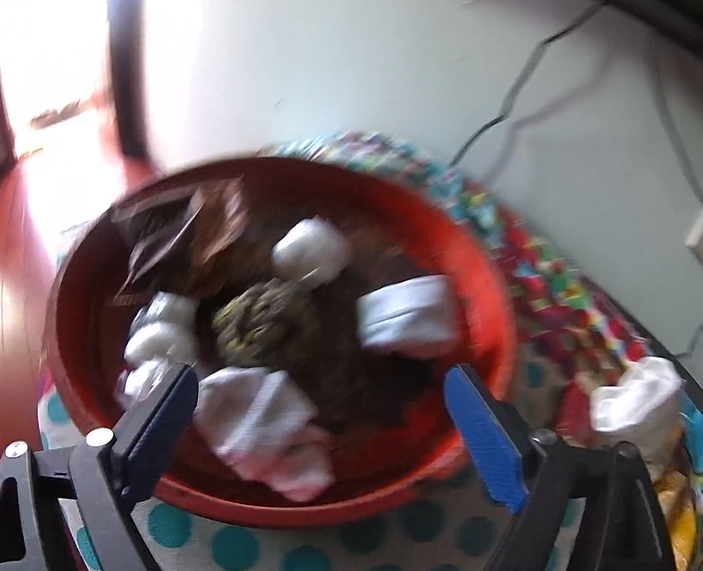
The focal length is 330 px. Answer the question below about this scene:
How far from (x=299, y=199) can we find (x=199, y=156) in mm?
888

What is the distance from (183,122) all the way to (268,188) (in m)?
0.980

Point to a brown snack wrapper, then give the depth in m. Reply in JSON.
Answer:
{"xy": [176, 233], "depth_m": 0.192}

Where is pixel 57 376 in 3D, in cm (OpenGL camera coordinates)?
(-14.5, -4.8, -11.4)

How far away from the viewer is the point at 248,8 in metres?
0.534

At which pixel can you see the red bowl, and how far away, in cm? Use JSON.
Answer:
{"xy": [495, 298], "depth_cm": 22.7}

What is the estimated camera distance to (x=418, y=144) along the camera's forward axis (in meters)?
0.450

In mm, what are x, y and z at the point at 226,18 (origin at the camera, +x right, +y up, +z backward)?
(-295, 671, -593)

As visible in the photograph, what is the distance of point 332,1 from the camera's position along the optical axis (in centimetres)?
40.8

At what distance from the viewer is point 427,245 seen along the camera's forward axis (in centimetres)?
30.5

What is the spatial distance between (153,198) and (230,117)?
2.242 feet

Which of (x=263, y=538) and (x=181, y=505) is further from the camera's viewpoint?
(x=263, y=538)

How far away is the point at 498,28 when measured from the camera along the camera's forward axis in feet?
0.937

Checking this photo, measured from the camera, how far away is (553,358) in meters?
0.233

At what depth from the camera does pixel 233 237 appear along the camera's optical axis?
0.202 meters

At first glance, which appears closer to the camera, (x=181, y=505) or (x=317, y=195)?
(x=181, y=505)

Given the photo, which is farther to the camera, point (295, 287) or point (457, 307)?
point (457, 307)

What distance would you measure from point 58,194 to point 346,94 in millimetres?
1787

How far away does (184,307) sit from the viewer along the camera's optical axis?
169 millimetres
